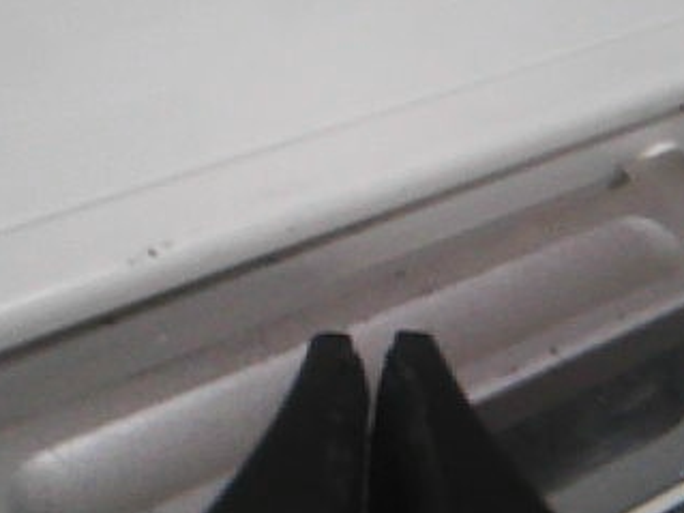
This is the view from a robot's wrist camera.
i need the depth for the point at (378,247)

Approximately 150 mm.

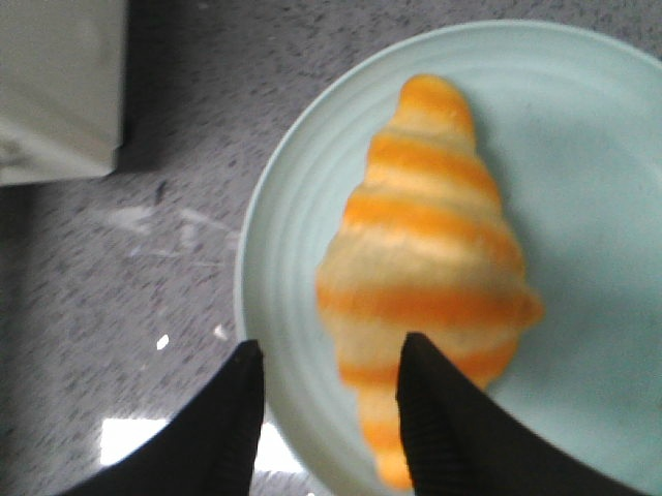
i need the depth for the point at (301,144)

Approximately 221 mm.

